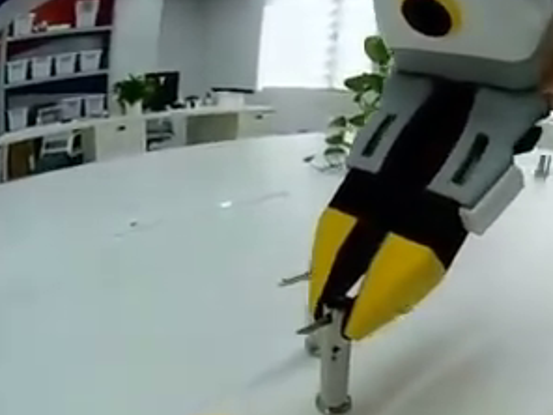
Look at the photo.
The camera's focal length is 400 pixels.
In this photo, of the spot at pixel (522, 55) and the spot at pixel (331, 363), the one closer to the camera is the spot at pixel (522, 55).
In this photo, of the spot at pixel (150, 105) and the spot at pixel (155, 184), the one closer to the camera is the spot at pixel (155, 184).
In this photo, of the spot at pixel (473, 290) and the spot at pixel (118, 38), the one closer to the camera is the spot at pixel (473, 290).
